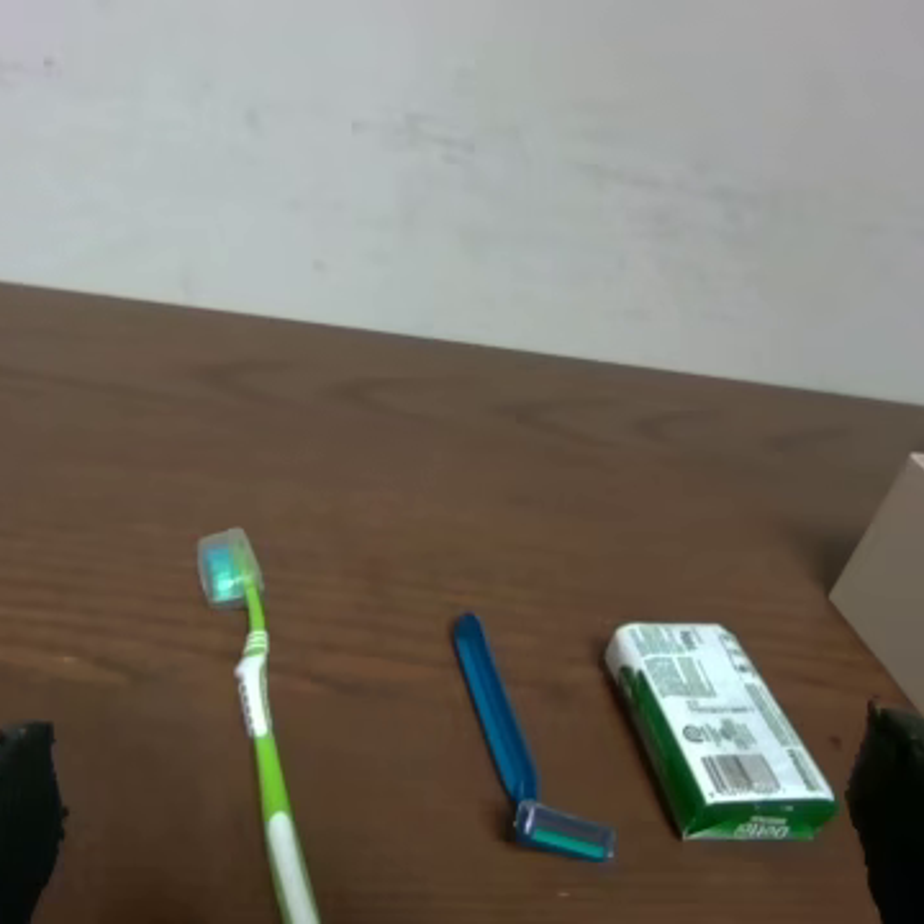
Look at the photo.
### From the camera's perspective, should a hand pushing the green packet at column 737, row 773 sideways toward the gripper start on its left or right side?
Right.

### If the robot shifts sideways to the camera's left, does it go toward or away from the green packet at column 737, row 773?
Away from.

